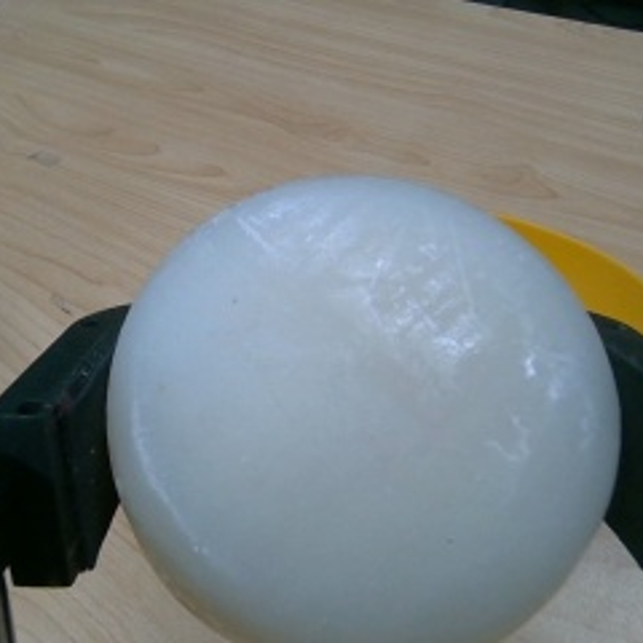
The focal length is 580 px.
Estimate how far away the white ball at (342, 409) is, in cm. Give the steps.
Real size ≈ 6.5 cm
Edge pixels: (108, 409), (617, 409)
Size in the image = 617 - 108 = 509 px
Depth = focal length · real size / size in the image = 580 · 6.5 / 509 = 7.4 cm
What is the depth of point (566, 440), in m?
0.069
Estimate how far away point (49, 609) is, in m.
0.194
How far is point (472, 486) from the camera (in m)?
0.066
